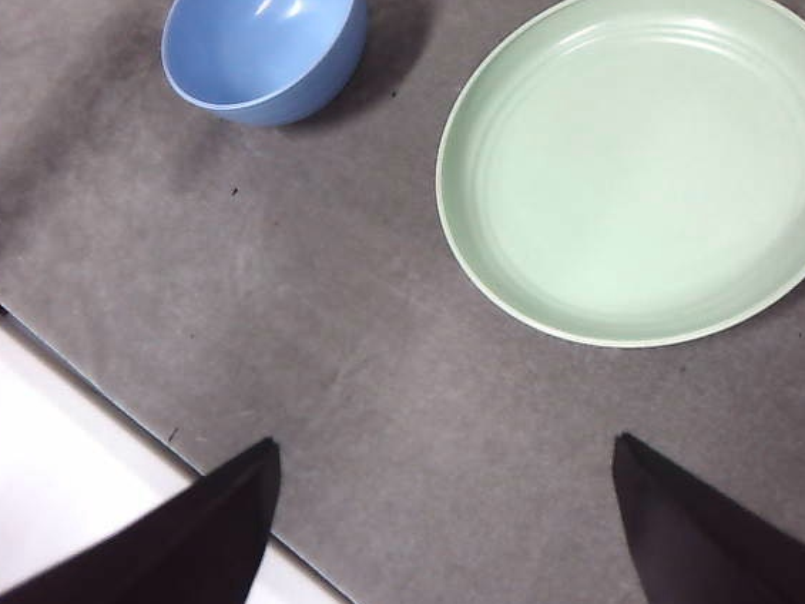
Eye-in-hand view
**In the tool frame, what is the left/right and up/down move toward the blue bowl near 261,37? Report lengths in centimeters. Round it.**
left by 13 centimeters, up by 8 centimeters

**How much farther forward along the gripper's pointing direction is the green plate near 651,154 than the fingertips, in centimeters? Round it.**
~24 centimeters

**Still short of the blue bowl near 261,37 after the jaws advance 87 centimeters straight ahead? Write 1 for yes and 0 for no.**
0

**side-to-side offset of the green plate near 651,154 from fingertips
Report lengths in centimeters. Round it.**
right by 11 centimeters

